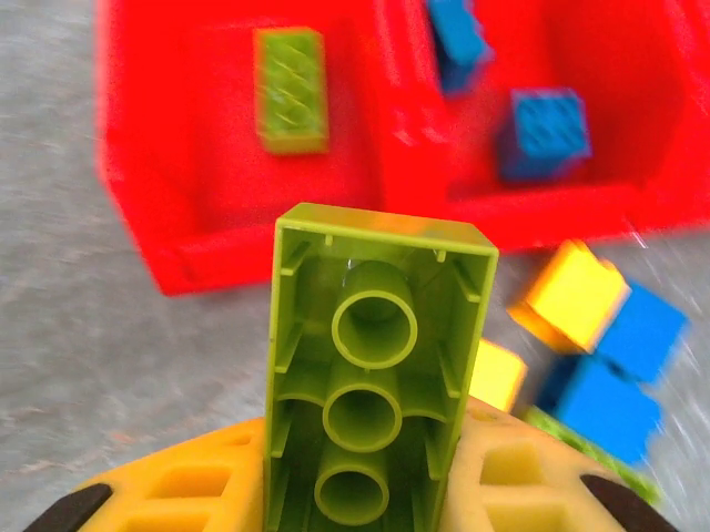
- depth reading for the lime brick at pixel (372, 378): 6.9cm.
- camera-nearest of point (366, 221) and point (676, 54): Point (366, 221).
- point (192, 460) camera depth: 6.8cm.
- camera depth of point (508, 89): 25.8cm.
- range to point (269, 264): 20.0cm.
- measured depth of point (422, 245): 6.1cm.
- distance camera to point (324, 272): 7.5cm.
